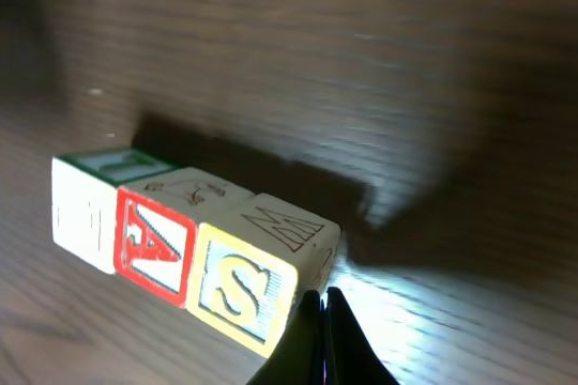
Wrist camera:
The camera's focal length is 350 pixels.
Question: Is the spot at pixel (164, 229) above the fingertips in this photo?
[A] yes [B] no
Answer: A

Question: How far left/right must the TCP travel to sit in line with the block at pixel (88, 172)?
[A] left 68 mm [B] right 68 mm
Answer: A

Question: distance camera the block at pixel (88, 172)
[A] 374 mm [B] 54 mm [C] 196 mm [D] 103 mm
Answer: D

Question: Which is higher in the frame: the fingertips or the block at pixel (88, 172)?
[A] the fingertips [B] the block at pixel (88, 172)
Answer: B

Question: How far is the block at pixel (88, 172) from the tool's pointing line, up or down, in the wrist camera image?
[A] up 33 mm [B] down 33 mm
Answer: A

